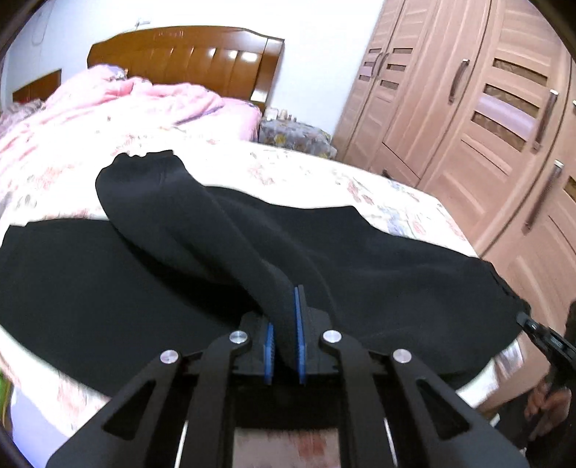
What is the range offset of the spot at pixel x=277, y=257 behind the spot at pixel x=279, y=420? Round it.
approximately 4 inches
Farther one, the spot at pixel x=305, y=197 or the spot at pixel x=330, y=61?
the spot at pixel x=330, y=61
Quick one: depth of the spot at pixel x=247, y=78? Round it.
approximately 52 inches
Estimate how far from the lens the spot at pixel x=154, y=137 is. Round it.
approximately 18 inches
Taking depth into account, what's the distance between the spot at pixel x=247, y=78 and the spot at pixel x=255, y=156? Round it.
approximately 51 inches
